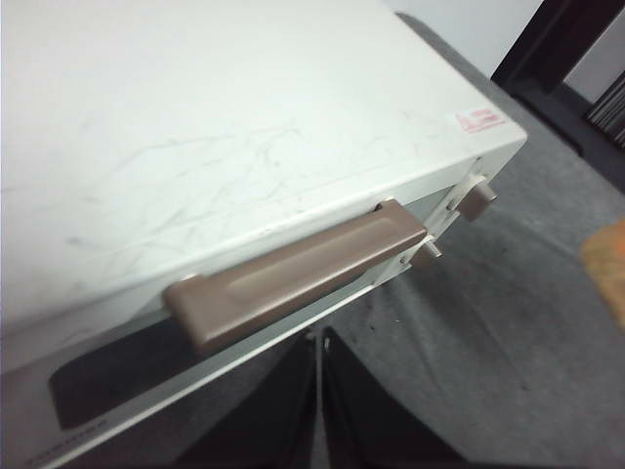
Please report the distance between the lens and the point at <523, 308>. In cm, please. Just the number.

52.2

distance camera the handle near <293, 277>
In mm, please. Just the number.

188

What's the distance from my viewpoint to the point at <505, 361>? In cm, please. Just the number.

46.0

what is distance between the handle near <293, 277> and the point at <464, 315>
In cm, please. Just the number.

34.4

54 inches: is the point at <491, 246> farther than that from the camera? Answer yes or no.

no

